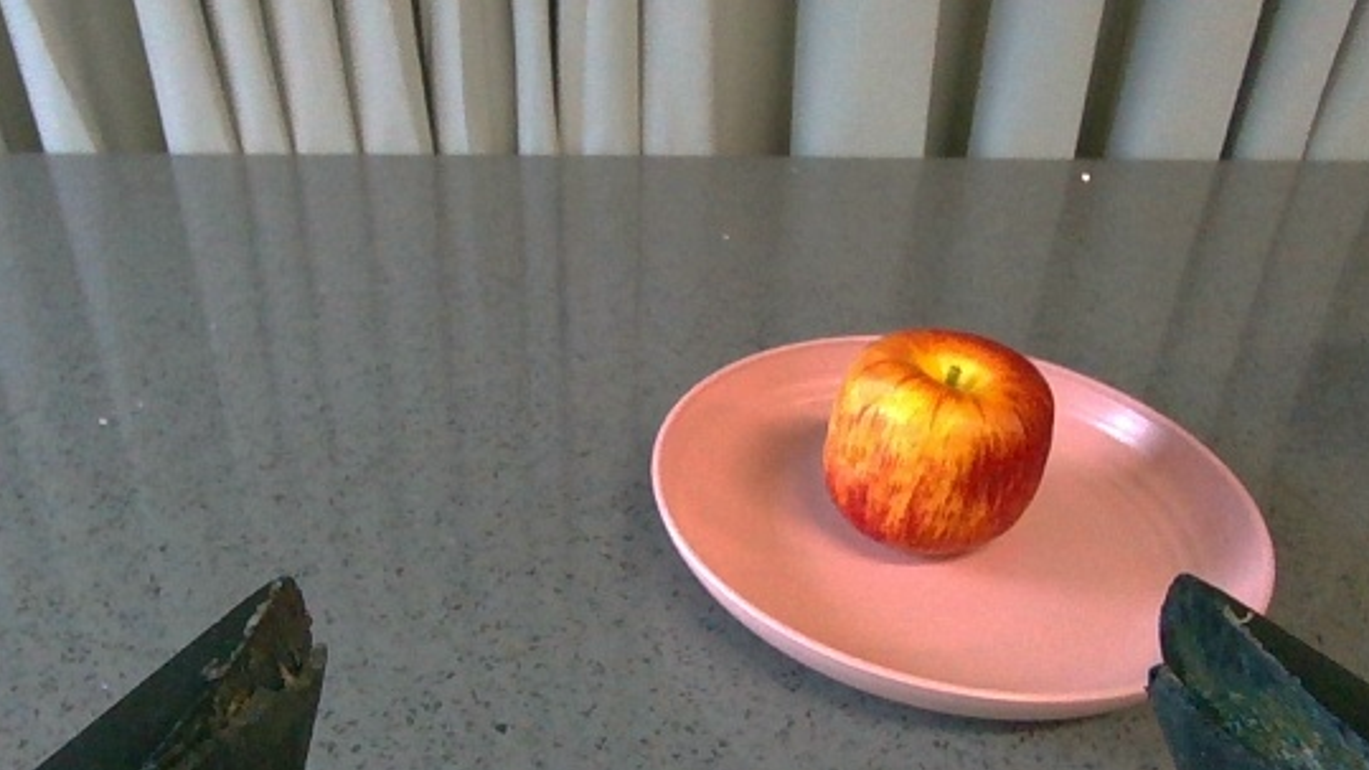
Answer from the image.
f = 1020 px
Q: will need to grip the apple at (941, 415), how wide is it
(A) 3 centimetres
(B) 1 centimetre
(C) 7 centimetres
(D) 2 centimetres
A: (C) 7 centimetres
